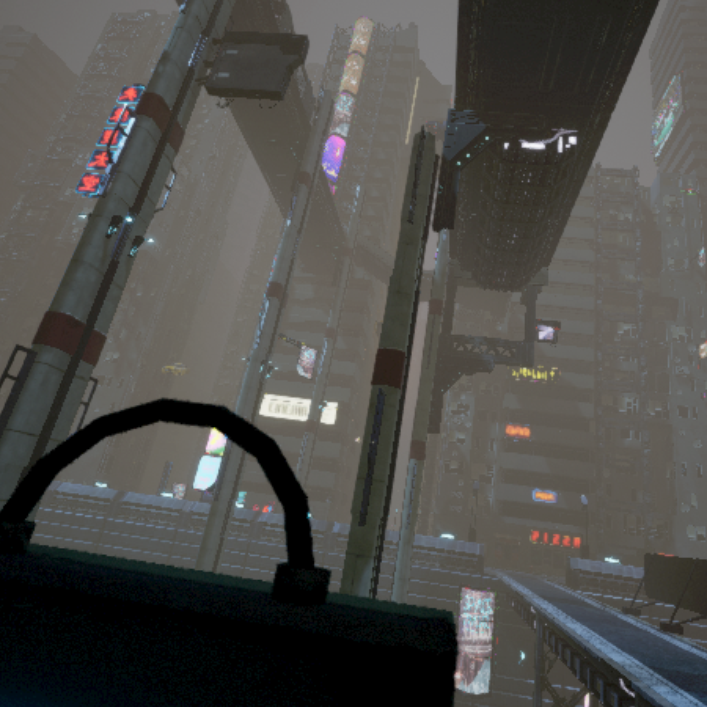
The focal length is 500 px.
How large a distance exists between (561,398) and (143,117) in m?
44.9

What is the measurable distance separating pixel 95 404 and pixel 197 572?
228 feet

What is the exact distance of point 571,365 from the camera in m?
51.2

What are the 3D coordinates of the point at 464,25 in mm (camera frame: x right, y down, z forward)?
(3650, -10757, 15574)

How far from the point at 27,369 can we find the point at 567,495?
45.1 meters

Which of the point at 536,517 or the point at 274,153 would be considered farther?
the point at 536,517

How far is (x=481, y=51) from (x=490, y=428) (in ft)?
141

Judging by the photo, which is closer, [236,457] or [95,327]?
[95,327]

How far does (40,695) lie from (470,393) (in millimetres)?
54445

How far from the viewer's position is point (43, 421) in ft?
53.7

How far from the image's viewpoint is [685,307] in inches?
2119

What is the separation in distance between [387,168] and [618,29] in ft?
175

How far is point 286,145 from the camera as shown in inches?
1526

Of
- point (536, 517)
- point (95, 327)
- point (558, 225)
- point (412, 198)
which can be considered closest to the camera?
point (412, 198)

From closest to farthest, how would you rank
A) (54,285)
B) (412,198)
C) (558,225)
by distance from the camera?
(412,198) < (558,225) < (54,285)

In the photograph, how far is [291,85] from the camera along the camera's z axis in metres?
34.9

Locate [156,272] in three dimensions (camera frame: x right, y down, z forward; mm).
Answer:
(-25212, -10706, 68237)

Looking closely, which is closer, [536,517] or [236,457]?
[236,457]

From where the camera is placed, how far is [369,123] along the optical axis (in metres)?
68.0

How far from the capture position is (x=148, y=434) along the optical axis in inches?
2734

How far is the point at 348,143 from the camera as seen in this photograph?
2688 inches

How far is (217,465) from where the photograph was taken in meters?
31.1

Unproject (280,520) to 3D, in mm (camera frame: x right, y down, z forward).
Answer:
(-5578, 13270, 42032)
